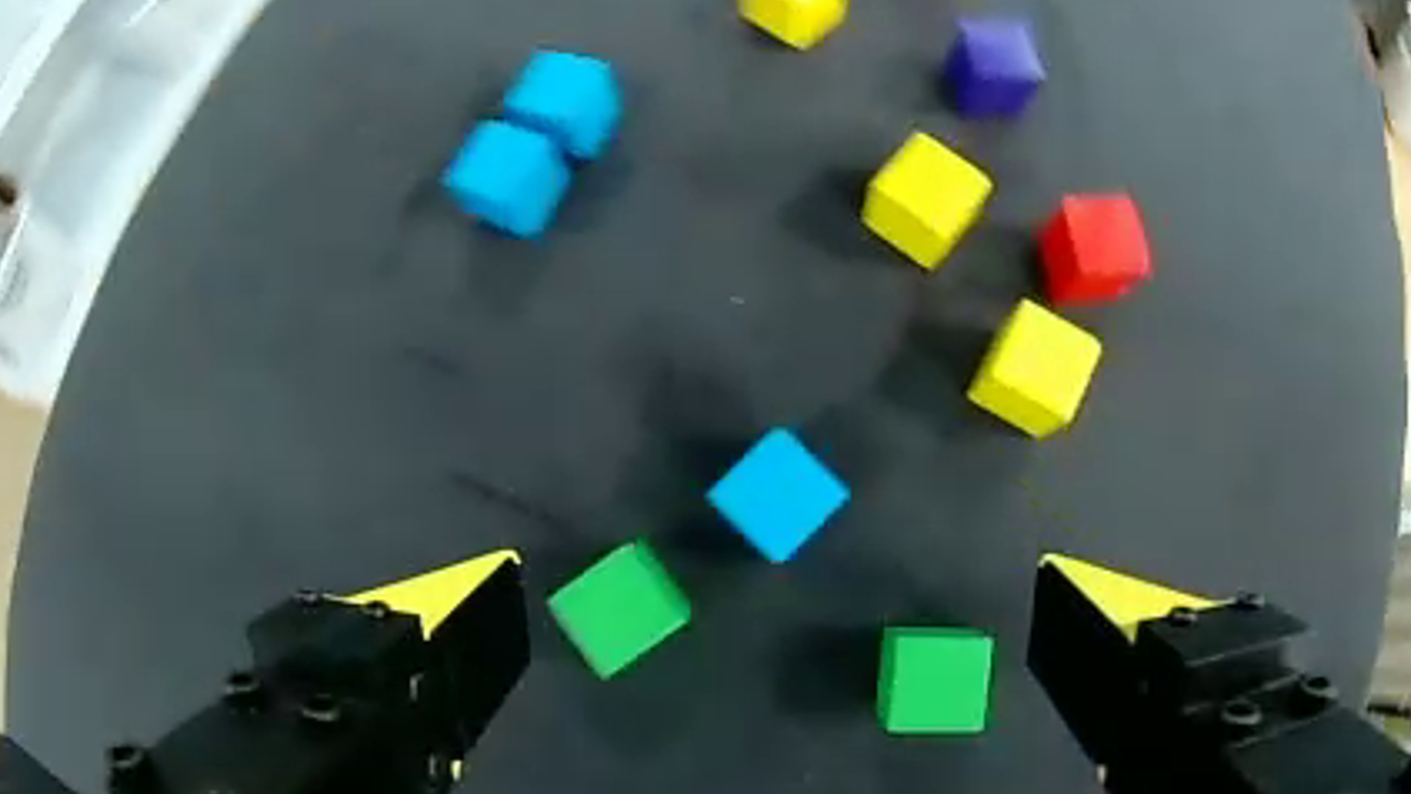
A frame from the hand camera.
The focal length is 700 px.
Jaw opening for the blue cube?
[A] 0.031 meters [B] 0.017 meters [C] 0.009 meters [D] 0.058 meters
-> [A] 0.031 meters
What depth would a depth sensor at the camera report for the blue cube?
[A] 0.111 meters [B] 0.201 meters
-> [B] 0.201 meters
